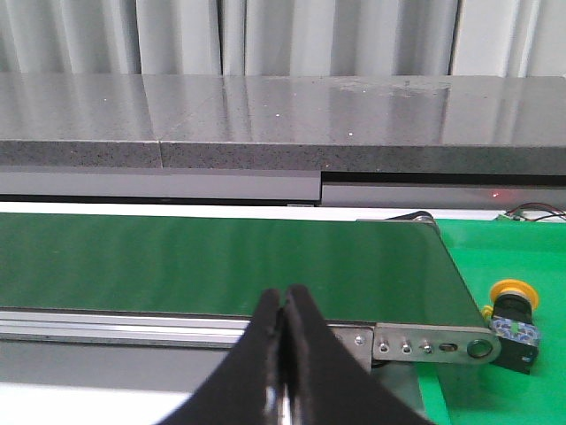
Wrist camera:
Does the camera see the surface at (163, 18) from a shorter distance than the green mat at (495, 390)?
nope

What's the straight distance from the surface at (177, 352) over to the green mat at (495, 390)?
The straight-line distance between the surface at (177, 352) and the green mat at (495, 390) is 0.249 m.

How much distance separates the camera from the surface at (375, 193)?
The estimated depth of the surface at (375, 193) from the camera is 0.620 m.

